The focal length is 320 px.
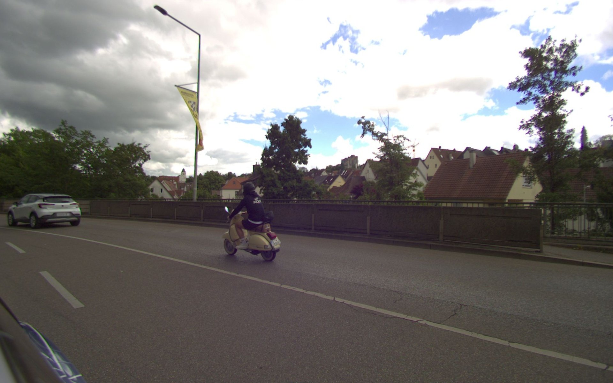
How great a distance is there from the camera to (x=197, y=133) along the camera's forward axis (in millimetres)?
16830

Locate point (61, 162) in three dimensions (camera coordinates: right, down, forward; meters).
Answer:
(-24.49, -2.74, 32.42)

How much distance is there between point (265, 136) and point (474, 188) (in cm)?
2615

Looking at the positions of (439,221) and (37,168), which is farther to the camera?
(37,168)

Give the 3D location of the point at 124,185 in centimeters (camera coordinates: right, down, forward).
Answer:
(-1629, -42, 2931)

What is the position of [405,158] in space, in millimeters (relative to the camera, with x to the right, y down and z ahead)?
(5880, -1764, 18050)

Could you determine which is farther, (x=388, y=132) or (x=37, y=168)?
(x=37, y=168)

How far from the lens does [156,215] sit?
1693cm

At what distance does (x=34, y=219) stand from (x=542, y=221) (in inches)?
717

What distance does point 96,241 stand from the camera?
416 inches

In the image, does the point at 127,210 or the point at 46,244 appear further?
the point at 127,210

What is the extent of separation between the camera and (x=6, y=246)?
9.74m

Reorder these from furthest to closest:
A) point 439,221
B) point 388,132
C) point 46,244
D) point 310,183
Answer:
1. point 310,183
2. point 388,132
3. point 46,244
4. point 439,221

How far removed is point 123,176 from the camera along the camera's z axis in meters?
30.6

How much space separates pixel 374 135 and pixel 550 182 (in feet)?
28.1

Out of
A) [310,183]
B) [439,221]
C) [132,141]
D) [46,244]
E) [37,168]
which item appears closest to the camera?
[439,221]

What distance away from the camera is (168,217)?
16.4 metres

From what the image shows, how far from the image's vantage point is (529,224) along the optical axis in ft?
23.2

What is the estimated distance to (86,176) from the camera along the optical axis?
111 feet

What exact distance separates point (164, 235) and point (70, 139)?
2949cm

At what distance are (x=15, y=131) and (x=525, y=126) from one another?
62.3m

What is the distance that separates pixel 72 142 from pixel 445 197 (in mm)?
42352

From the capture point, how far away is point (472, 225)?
781cm
